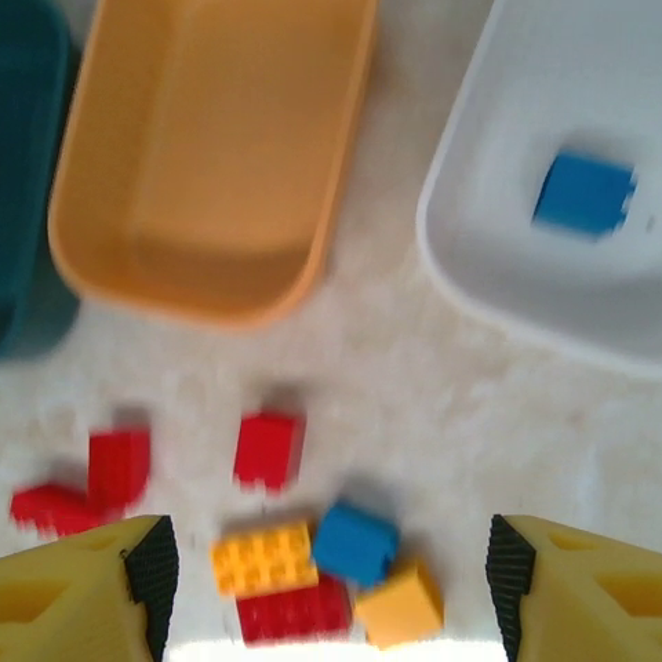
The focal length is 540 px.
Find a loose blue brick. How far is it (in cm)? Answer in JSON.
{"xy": [353, 541], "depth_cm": 29.6}
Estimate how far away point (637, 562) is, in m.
0.072
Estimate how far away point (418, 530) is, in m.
0.320
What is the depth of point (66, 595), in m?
0.065
